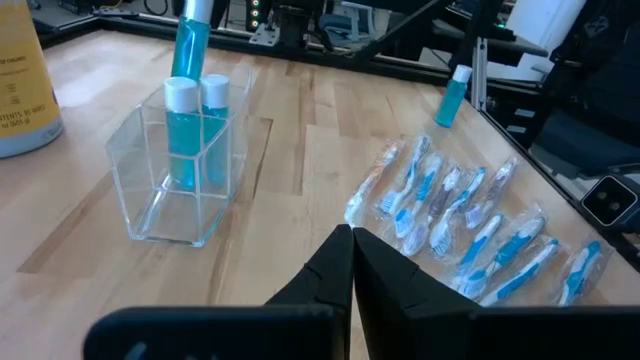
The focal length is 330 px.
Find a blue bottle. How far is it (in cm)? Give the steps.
Pixel: (214, 83)
Endpoints: (214, 74), (219, 184)
Span in pixels = √((219 - 214)² + (184 - 74)²) = 110 px
True span ≈ 9.2 cm
Distance = focal length · true span / span in pixels = 330 · 9.2 / 110 = 27.6 cm
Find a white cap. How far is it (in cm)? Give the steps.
Pixel: (181, 86)
Endpoints: (181, 77), (181, 112)
Span in pixels = 112 - 77 = 35 px
True span ≈ 2.7 cm
Distance = focal length · true span / span in pixels = 330 · 2.7 / 35 = 25.5 cm
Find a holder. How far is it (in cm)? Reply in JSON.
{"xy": [190, 204], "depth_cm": 26.8}
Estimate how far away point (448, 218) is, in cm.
31.6
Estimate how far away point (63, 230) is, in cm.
23.8
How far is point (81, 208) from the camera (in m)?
0.26
